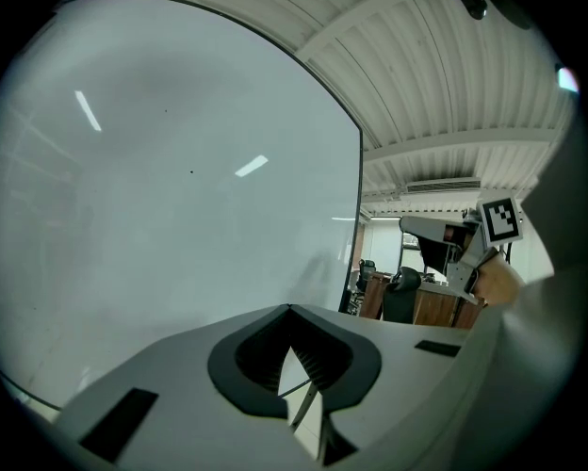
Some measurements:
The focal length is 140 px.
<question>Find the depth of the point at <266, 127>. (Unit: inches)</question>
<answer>roughly 8 inches</answer>
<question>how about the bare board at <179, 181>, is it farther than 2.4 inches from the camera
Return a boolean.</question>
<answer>true</answer>
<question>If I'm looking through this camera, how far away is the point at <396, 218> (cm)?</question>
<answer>roughly 410 centimetres</answer>
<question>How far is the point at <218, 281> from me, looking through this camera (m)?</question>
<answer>roughly 0.17 metres</answer>
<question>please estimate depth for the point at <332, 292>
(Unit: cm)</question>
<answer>roughly 36 centimetres</answer>
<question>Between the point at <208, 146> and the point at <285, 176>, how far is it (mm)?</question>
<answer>roughly 129 millimetres</answer>
